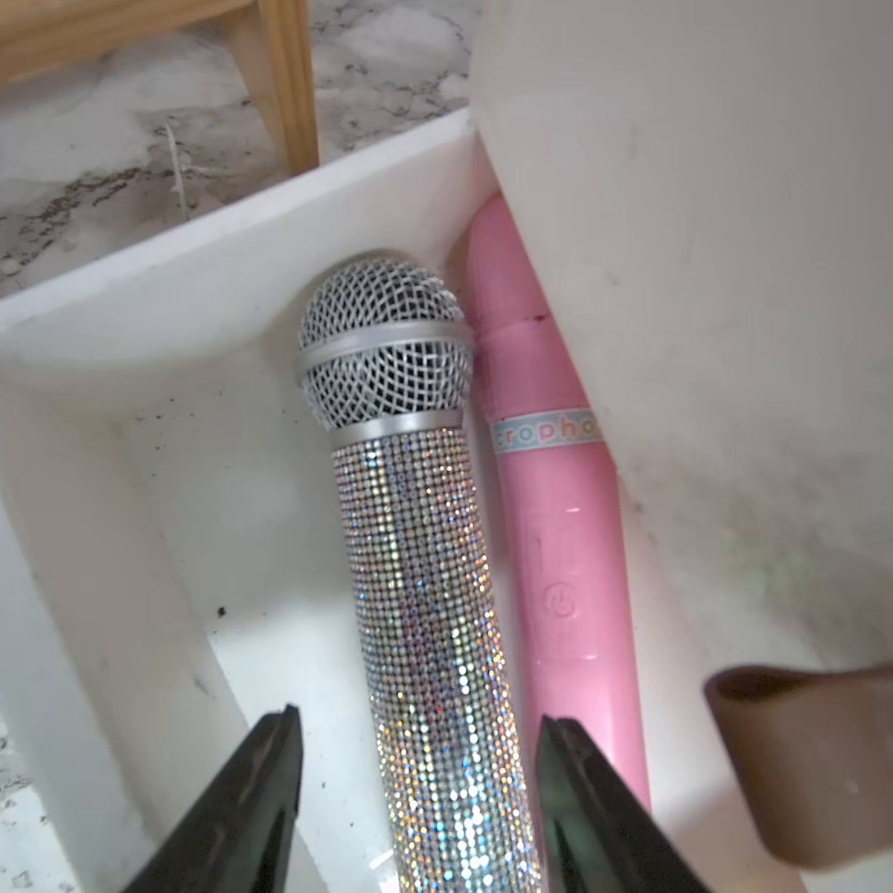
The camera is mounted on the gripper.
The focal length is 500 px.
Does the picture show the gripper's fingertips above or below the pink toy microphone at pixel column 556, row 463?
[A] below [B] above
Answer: A
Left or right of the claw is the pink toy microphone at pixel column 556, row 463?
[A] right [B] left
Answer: A
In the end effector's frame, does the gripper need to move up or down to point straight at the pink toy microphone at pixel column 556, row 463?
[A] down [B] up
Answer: B
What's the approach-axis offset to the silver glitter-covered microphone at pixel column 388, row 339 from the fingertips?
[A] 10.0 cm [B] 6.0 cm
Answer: B
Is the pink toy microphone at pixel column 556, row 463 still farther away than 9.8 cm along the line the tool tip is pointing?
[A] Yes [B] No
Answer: B
